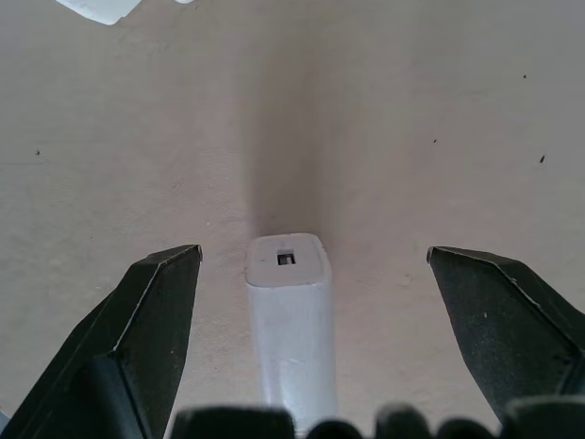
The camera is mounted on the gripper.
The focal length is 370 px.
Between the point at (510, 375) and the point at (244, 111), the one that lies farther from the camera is the point at (244, 111).
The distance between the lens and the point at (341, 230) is 14 cm.
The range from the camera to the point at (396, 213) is 14 cm.
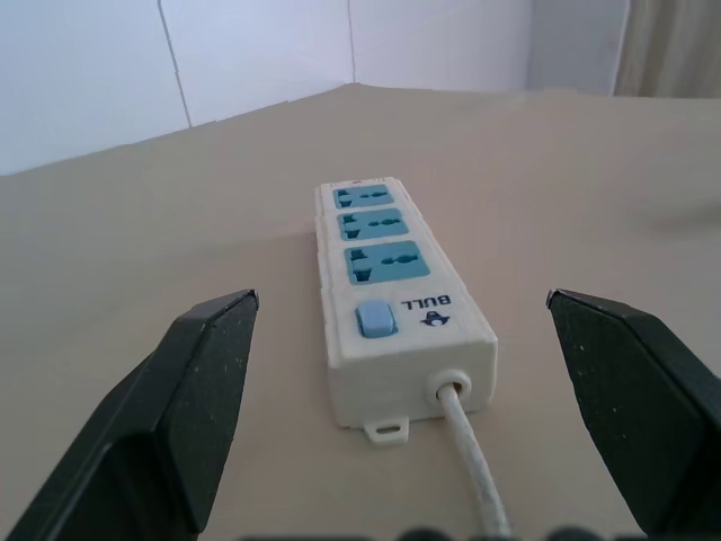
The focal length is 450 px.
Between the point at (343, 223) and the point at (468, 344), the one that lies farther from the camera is the point at (343, 223).
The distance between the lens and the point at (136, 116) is 59 cm.
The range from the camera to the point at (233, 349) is 9 cm.
